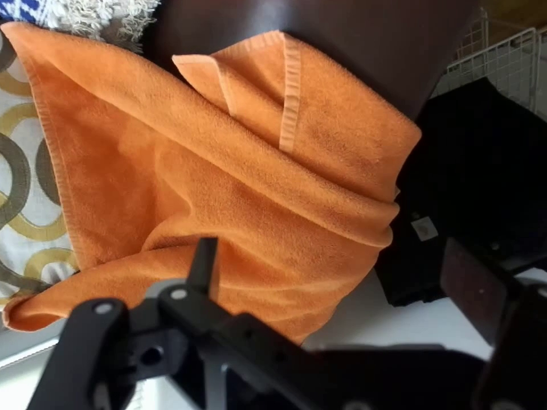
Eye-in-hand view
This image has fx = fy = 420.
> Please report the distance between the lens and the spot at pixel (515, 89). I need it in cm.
100.3 centimetres
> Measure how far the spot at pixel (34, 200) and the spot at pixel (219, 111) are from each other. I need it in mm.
285 millimetres
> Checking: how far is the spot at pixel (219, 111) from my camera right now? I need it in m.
0.428 metres
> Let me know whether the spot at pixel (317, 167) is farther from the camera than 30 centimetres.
yes
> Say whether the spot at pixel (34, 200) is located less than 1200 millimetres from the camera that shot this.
yes
